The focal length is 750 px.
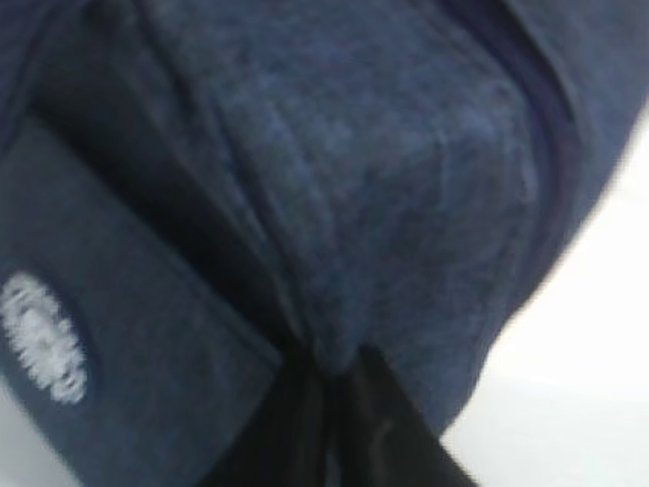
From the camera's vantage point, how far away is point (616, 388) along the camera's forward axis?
278 mm

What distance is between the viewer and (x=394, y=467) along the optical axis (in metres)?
0.083

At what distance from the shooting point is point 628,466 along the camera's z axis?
26.3 cm

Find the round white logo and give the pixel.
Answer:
[43, 338]

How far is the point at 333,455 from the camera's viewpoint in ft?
0.347

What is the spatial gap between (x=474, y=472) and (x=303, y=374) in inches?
6.45

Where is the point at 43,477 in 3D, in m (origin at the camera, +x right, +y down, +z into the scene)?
(-0.080, 0.066, 0.219)

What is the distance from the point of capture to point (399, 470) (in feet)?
0.272

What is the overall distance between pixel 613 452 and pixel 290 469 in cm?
21.3

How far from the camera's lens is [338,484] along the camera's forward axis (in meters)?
0.108

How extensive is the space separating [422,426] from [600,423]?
0.655 feet

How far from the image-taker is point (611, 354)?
0.286 metres

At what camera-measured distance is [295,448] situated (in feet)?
0.287

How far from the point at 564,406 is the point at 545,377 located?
0.037 feet

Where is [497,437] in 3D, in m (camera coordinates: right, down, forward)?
(0.058, 0.065, 0.258)
